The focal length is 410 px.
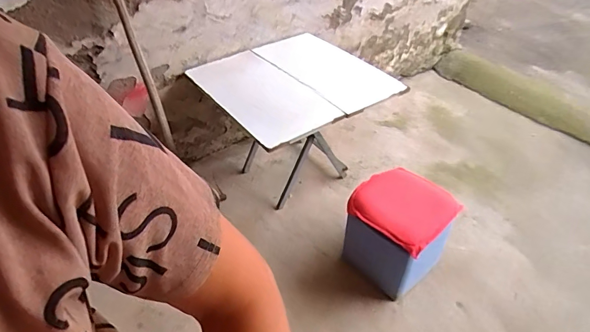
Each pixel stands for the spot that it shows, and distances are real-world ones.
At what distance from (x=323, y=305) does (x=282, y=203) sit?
487mm

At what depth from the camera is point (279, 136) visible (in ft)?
4.458

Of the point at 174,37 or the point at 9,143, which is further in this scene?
the point at 174,37

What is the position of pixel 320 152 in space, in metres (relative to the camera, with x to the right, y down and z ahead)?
(0.125, -0.068, 1.993)

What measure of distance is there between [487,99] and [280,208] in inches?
58.47

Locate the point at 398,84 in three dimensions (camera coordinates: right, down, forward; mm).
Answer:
(422, -332, 1655)

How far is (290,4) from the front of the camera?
2.001 metres

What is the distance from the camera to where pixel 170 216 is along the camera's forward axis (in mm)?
262

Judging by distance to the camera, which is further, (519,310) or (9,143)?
(519,310)

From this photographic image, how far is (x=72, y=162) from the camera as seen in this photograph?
19.0 cm

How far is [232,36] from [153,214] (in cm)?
171.0

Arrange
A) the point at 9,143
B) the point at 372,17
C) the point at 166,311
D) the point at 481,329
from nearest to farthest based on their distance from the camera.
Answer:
the point at 9,143 < the point at 166,311 < the point at 481,329 < the point at 372,17

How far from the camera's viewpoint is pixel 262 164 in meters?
2.064

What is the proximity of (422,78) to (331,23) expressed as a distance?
0.806 m

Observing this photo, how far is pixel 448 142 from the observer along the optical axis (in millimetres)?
2212

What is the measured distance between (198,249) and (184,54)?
1.601m

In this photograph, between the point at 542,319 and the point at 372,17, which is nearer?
the point at 542,319

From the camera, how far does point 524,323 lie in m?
1.435

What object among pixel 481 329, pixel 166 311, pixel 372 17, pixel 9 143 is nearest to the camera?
pixel 9 143

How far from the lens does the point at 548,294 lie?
151.8 centimetres

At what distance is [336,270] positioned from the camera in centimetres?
160.6

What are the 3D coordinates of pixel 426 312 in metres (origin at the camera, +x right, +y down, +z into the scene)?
(0.473, 0.526, 1.457)

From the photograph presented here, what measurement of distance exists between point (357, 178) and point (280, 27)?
0.817 m
